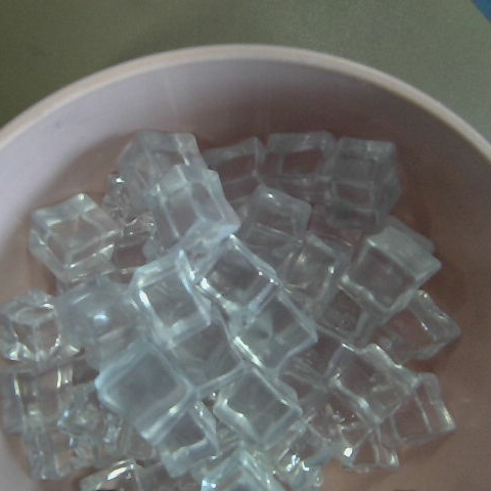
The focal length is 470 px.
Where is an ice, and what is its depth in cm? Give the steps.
Position in the image: (74, 232)
Endpoints: (34, 255), (117, 223)
Size in pixels = √((117 − 34)² + (255 − 223)²) = 89 px
True size ≈ 3.2 cm
Depth = focal length × true size ÷ size in pixels = 470 × 3.2 ÷ 89 = 16.9 cm
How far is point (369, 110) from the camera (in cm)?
13.5
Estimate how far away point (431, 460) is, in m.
0.18
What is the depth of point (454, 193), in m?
0.15
